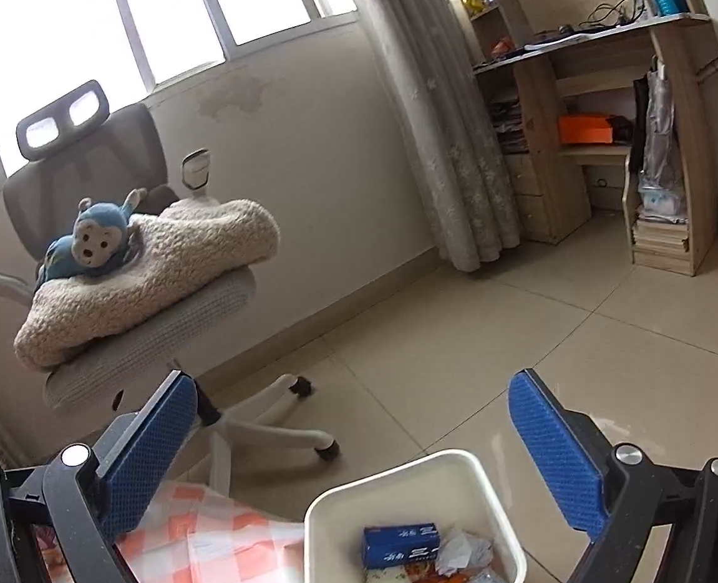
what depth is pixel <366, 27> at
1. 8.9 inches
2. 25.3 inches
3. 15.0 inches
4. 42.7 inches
4
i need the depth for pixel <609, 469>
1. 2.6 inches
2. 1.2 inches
1
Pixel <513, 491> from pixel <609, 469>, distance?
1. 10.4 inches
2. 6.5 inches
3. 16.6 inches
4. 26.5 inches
4
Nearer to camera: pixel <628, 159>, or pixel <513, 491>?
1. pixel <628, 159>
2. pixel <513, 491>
2
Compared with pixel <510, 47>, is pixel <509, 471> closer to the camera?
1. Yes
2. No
1
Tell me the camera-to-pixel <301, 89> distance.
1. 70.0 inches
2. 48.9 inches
2
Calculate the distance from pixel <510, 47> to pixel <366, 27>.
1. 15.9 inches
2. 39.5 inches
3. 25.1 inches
3
